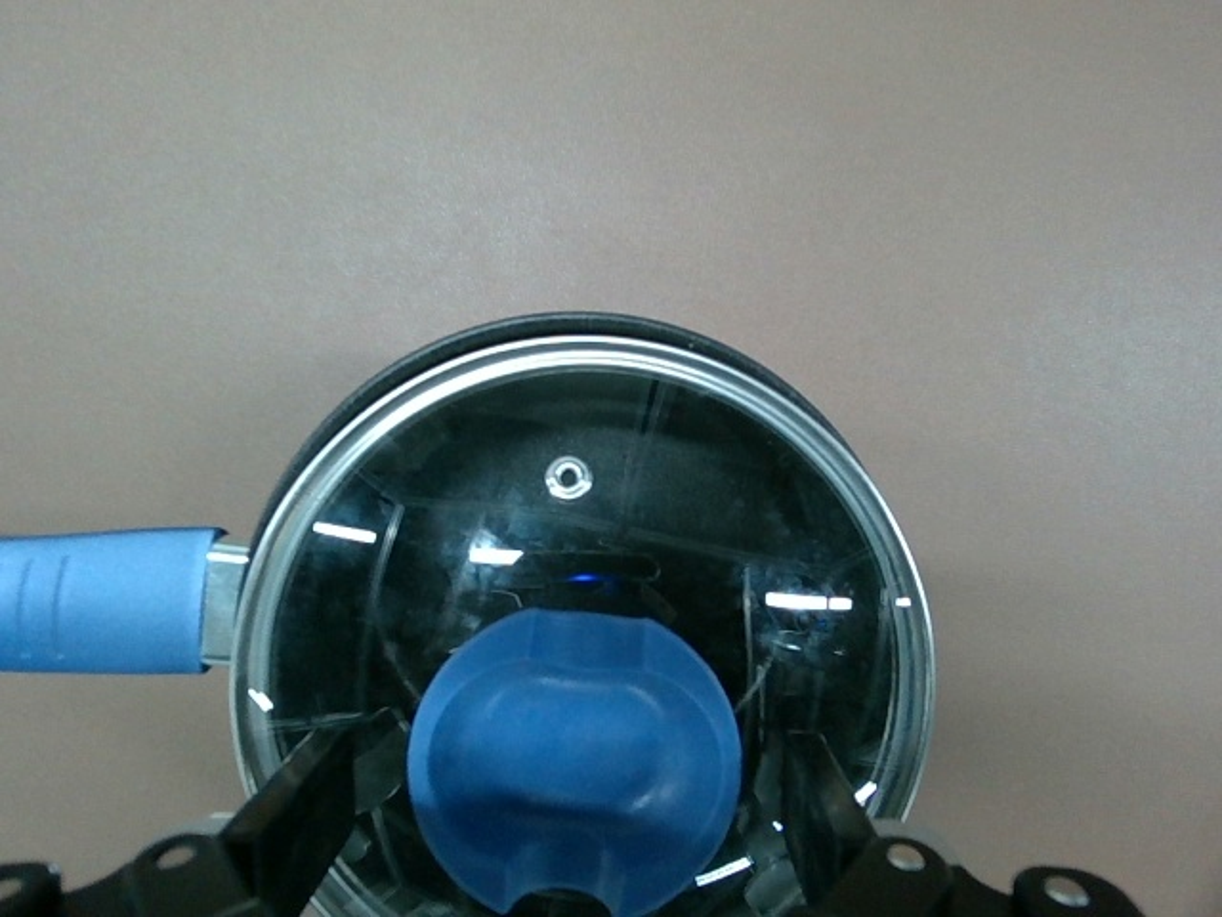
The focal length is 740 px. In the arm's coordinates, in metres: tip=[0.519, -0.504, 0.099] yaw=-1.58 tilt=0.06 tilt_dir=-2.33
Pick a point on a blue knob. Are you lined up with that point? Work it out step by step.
Blue knob: at (573, 747)
Where the gripper would land: (570, 746)
Gap right in the image ≈ 0.002 m
Gap up in the image ≈ 0.018 m
Image right, in the arm's axes = (cos(yaw), sin(yaw)) = (cos(-1.58), sin(-1.58)) = (-0.009, -1.000)
Image up, in the arm's axes = (-sin(yaw), cos(yaw)) = (1.000, -0.009)
Move = gap right × image right + gap up × image up = 0.002 × (-0.009, -1.000) + 0.018 × (1.000, -0.009) = (0.018, -0.002) m
Target = tip + move = (0.519, -0.504) + (0.018, -0.002) = (0.537, -0.506) m
Distance to move = √(0.018² + (-0.002)²) = 0.018 m
Lined up (within 0.02 m)? 0.018 < 0.02, so yes
